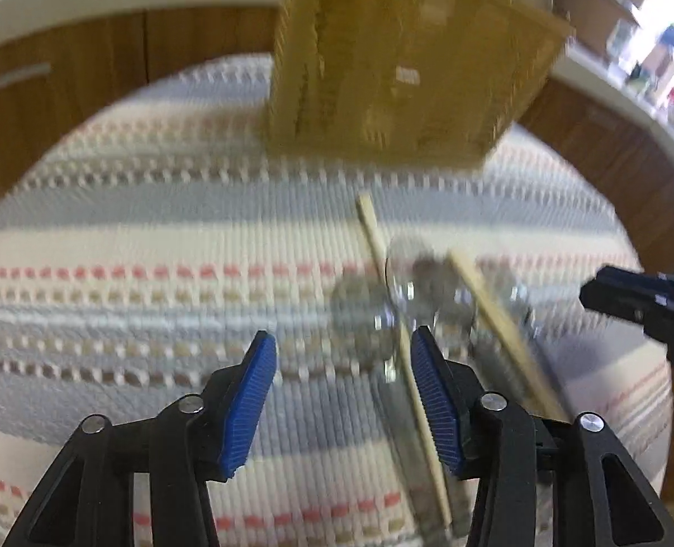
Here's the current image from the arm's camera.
Judging by eye, the spot at [477, 458] is 64 millimetres from the camera.
In the depth comparison of the spot at [482, 346] and the spot at [345, 161], the closer one is the spot at [482, 346].
The depth of the spot at [328, 428] is 149 millimetres.
